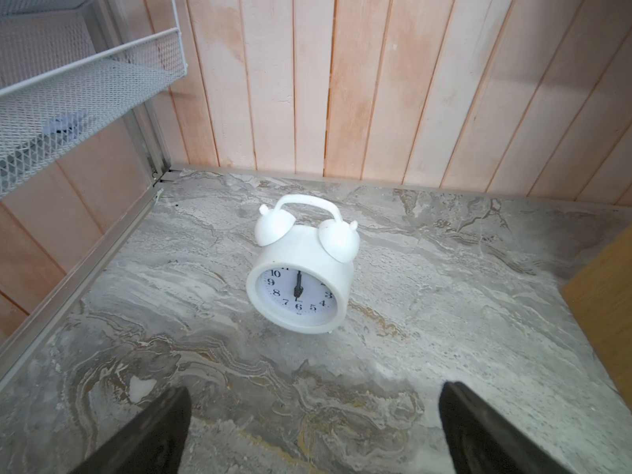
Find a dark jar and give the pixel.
I can't answer that: there isn't a dark jar in the photo.
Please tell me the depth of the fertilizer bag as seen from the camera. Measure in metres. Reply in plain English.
The camera can't see the fertilizer bag from here.
